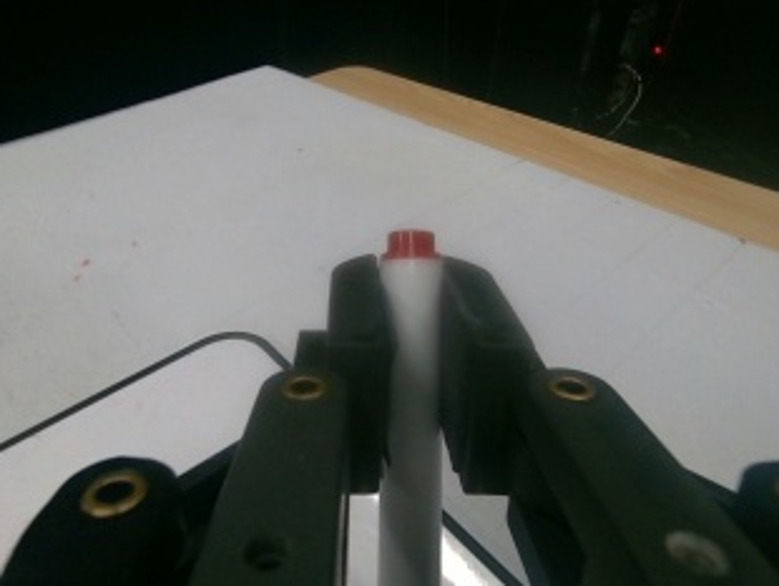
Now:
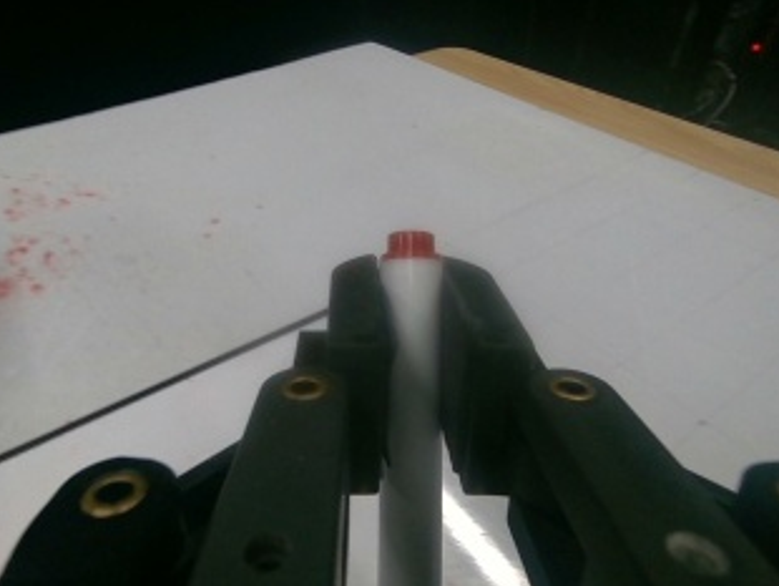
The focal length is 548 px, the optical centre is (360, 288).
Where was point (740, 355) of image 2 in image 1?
[588, 359]
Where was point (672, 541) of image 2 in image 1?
on the gripper
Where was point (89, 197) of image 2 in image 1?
out of view
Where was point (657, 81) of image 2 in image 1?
[570, 86]
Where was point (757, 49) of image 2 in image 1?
[659, 51]
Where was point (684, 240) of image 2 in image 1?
[548, 248]
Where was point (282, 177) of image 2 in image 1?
[162, 211]
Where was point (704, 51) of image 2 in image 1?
[611, 56]
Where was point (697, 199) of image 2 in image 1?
[563, 207]
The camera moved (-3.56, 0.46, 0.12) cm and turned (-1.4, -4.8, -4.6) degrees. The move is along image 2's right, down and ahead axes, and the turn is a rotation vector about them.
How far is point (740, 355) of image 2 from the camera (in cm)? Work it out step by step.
Match in image 1: (588, 359)
Lens distortion: small
With the camera's turn undone = (588, 359) rotated by (1.4, 4.8, 4.6) degrees = (637, 369)
Parallax in x = 637 − 740 = -103 px
Pixels from centre = 637 − 360 = 277 px
Depth = (focal length × move right − pixels from centre × move ahead) ÷ parallax = (548 × (-3.56) − 277 × 0.12) ÷ (-103) = (-1950.88 − 33.24) ÷ (-103) = -1984.12 ÷ (-103) = 19.3 cm
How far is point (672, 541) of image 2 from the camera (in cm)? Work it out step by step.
Match in image 1: it moves with the camera, so can't triangulate
Depth by eye ≈ 4.8 cm
